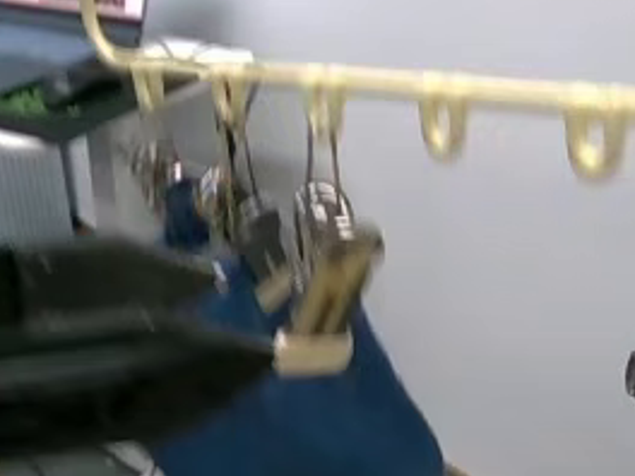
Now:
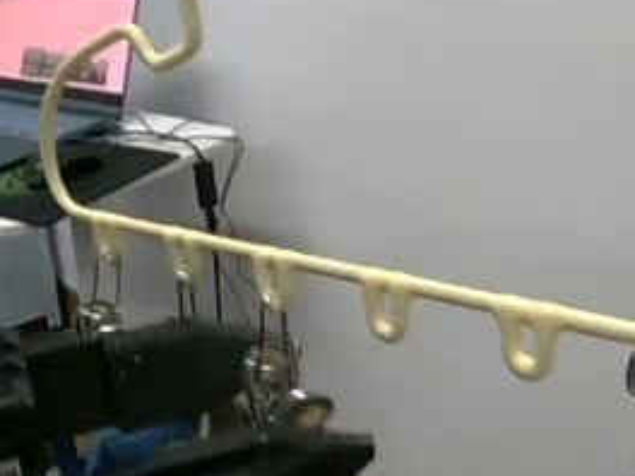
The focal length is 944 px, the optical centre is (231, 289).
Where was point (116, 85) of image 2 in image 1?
[135, 7]
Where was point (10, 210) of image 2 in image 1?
[26, 126]
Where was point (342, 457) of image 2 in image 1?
moved
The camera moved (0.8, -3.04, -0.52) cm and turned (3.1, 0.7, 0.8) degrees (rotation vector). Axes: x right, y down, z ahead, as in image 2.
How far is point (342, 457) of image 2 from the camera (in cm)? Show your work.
Match in image 1: it moved, so can't triangulate
Depth by eye ≈ 20.5 cm
